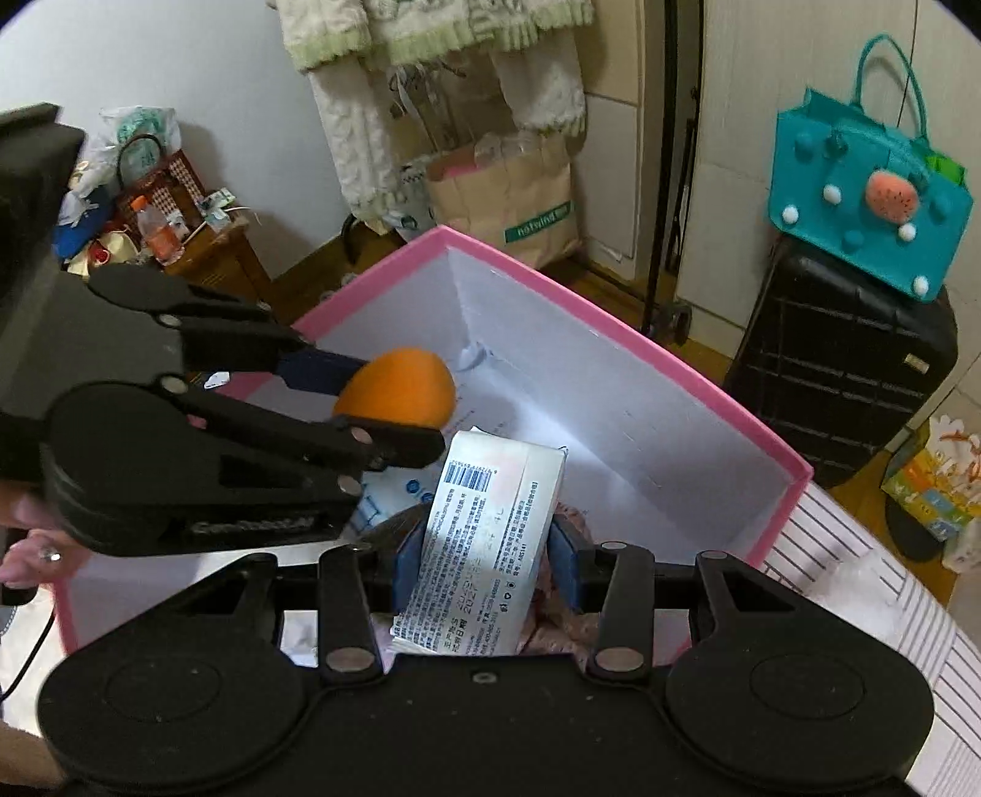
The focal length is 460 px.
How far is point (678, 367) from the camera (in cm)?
15.8
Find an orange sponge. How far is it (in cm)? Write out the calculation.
Pixel: (406, 385)
Edge pixels: (353, 378), (455, 392)
Span in the image = sqrt((455 - 353)**2 + (392 - 378)**2) = 103 px
Real span ~ 4.2 cm
Depth = focal length * real span / span in the image = 460 * 4.2 / 103 = 18.8 cm
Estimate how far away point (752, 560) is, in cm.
12.5
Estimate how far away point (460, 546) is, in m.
0.136
